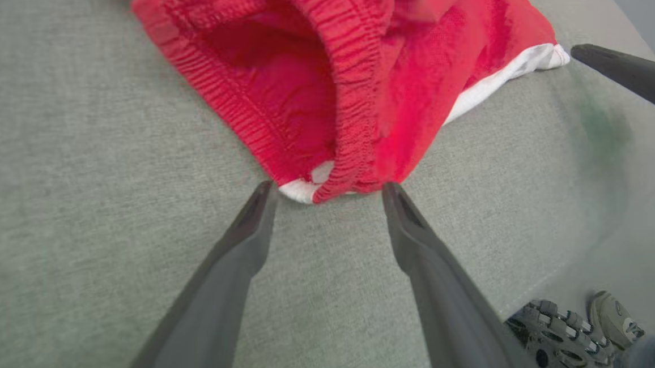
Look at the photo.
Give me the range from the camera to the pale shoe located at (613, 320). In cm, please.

59.4

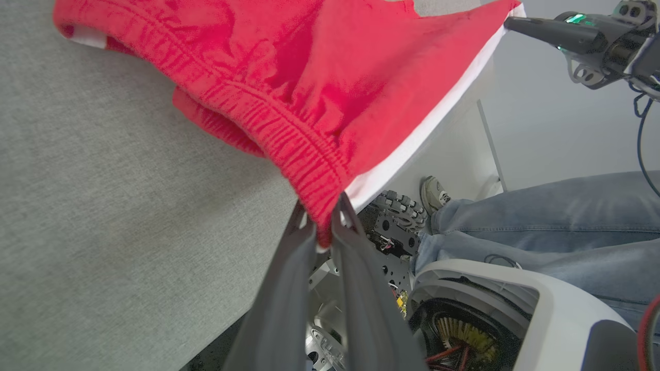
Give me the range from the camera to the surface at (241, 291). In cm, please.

19.9

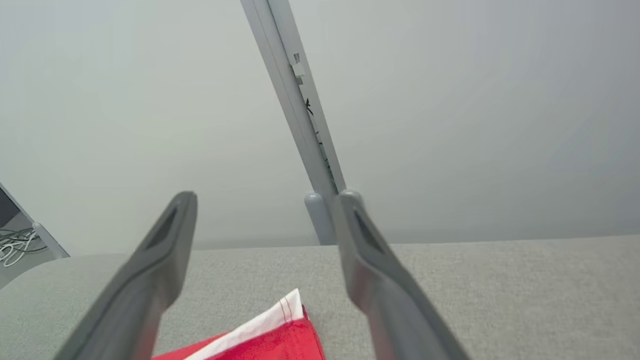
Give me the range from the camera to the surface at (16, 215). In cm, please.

170.2

